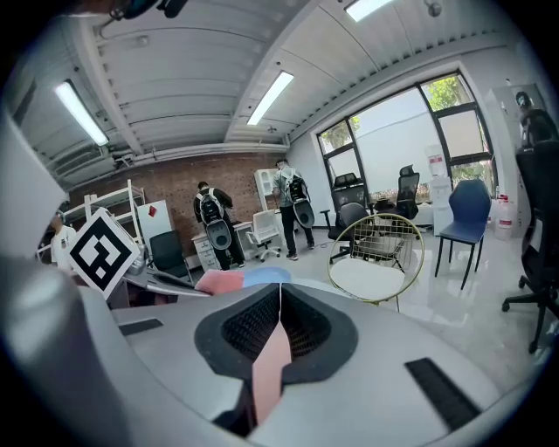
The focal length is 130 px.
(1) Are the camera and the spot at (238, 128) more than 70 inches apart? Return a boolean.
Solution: True
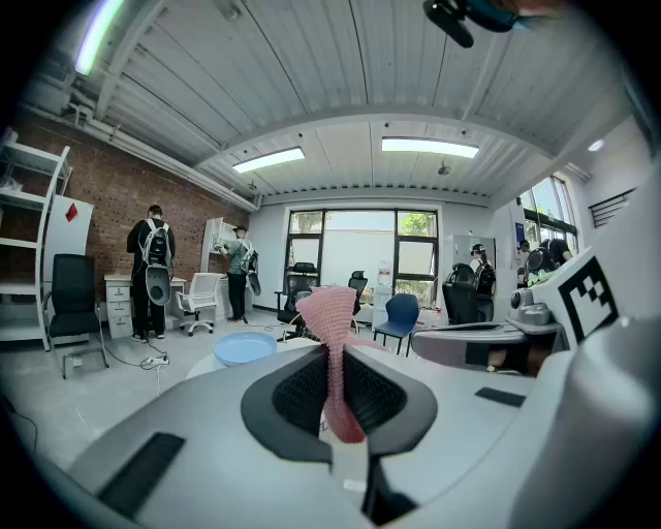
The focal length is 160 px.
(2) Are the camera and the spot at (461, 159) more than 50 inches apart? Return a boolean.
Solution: True
